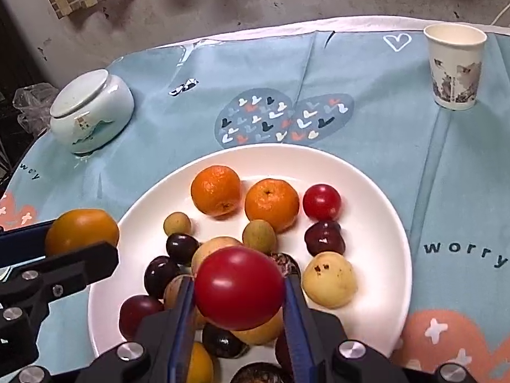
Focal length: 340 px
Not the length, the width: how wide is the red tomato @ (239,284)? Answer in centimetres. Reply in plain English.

The red tomato @ (239,284) is roughly 3.1 centimetres across.

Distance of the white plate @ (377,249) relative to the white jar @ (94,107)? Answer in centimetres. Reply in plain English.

A string stretched from the white jar @ (94,107) to the white plate @ (377,249) would measure 39.9 centimetres.

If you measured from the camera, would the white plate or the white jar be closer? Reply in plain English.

Measured from the camera, the closer of the white plate and the white jar is the white plate.

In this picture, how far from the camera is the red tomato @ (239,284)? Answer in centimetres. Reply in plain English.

From where the picture was taken, the red tomato @ (239,284) is about 10.8 centimetres away.

